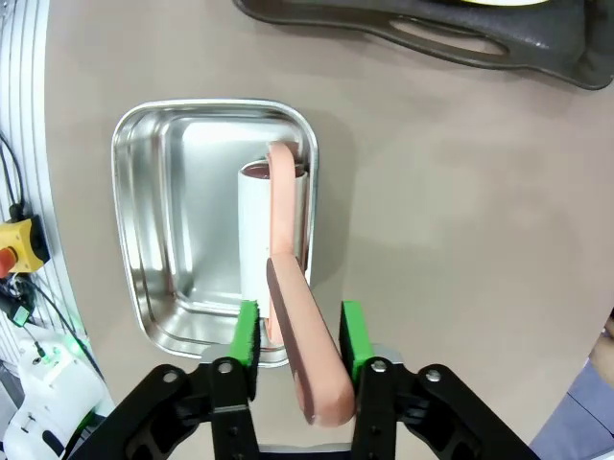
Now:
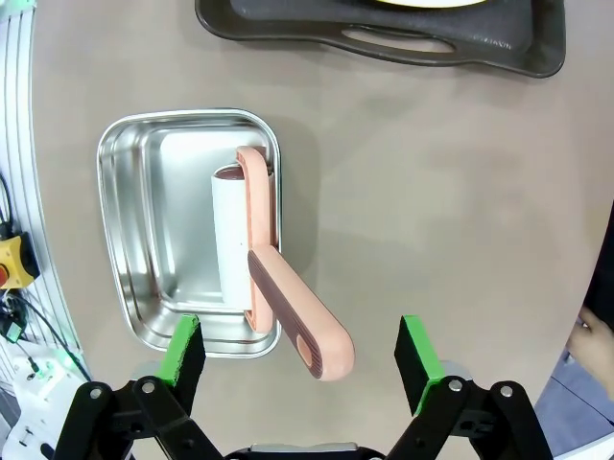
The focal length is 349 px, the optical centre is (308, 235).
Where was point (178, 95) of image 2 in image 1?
[205, 80]
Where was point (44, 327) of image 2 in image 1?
[52, 312]
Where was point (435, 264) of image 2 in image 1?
[468, 277]
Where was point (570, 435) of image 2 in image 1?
[572, 447]
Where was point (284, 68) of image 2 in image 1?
[323, 58]
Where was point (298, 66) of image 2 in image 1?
[339, 57]
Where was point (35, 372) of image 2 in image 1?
[40, 356]
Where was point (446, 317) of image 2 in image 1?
[473, 332]
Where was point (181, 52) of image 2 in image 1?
[210, 34]
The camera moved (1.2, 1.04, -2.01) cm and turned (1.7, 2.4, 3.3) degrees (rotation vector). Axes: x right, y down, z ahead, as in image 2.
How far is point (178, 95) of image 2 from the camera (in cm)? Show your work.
Match in image 1: (205, 80)
Lens distortion: too large to triangulate
Depth by eye ≈ 24.3 cm
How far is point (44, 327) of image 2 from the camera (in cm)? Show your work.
Match in image 1: (52, 312)
Lens distortion: too large to triangulate
Depth by eye ≈ 50.2 cm
